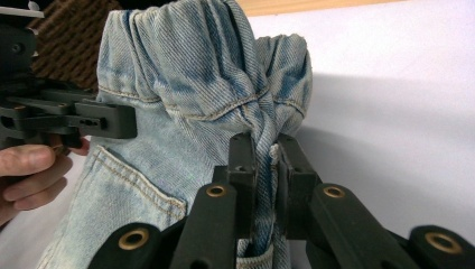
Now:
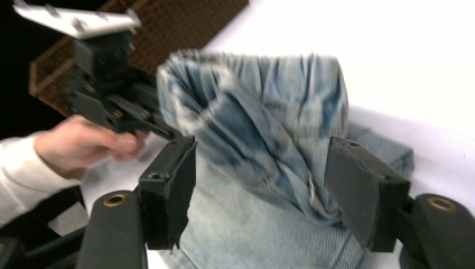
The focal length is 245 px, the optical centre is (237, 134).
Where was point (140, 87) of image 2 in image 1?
moved
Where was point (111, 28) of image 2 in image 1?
moved
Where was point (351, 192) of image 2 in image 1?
on the gripper
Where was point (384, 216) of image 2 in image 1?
on the gripper
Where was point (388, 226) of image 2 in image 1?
on the gripper
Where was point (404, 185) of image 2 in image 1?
on the gripper
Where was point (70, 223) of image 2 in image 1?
out of view
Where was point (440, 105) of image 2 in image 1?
out of view
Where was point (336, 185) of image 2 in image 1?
on the gripper
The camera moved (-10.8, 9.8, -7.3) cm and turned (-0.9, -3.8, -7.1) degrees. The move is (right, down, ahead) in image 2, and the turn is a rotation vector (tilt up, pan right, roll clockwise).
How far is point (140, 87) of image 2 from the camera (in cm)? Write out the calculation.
Same point in image 1: it moved, so can't triangulate
Depth ≈ 24.7 cm
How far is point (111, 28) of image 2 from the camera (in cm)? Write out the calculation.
Same point in image 1: it moved, so can't triangulate
Depth ≈ 21.4 cm
